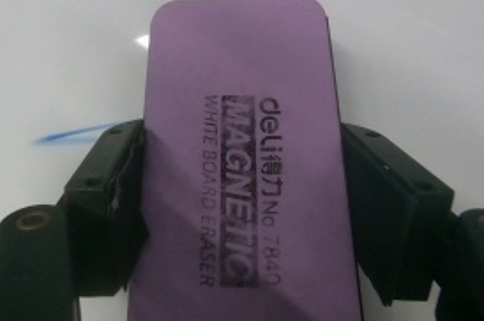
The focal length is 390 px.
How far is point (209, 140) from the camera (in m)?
0.085
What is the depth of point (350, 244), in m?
0.077
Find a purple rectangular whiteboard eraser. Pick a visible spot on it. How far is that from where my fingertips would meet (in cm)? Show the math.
Where the fingertips would meet: at (231, 154), depth: about 11.2 cm
Purple rectangular whiteboard eraser: at (244, 277), depth: about 7.6 cm
Ahead = object depth - fingertip depth = 7.6 - 11.2 = -3.6 cm
Right of the fingertips: about 0.0 cm
Down from the fingertips: about 2.3 cm
Total distance = sqrt(ahead^2 + right^2 + down^2) = sqrt((-3.6)^2 + 0.0^2 + 2.3^2) = 4.3 cm
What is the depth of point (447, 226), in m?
0.065
